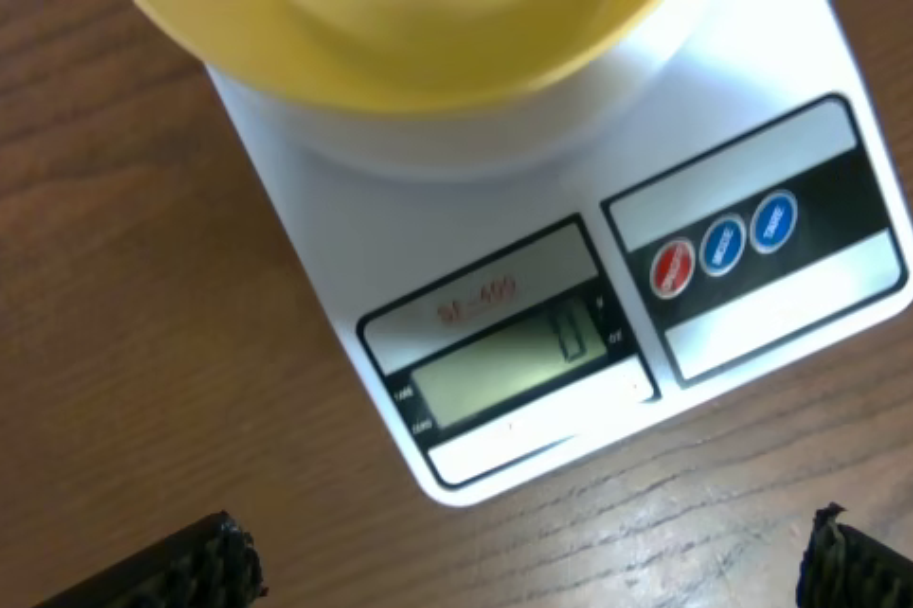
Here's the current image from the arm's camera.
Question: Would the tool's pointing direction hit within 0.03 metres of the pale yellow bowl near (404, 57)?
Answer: Nope.

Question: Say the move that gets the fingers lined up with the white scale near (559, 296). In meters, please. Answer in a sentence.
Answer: Getting the TCP in line with the white scale near (559, 296) takes 0.008 metres right and 0.011 metres up.

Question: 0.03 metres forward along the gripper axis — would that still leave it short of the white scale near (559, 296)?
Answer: Yep.

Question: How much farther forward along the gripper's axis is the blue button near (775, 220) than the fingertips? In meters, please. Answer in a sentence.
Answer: To be level with the blue button near (775, 220), the gripper must still advance 0.088 metres.

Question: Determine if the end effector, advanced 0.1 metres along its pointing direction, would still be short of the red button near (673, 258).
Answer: Nope.

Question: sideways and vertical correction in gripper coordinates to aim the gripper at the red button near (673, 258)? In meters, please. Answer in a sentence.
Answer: The alignment correction needed for the red button near (673, 258) in gripper coordinates is 0.038 metres right and 0.020 metres up.

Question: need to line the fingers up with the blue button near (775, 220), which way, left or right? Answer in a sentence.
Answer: To grasp the blue button near (775, 220), the jaws have to slide right.

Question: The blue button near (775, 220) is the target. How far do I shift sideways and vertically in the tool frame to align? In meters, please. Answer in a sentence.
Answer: In the gripper frame, pointing the fingers straight at the blue button near (775, 220) calls for a shift of 0.064 metres right and 0.030 metres up.

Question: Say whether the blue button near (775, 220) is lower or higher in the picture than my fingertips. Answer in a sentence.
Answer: In the picture, the blue button near (775, 220) appears higher than the fingertips.

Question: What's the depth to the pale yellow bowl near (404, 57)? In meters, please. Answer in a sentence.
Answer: The depth of the pale yellow bowl near (404, 57) is 0.139 metres.

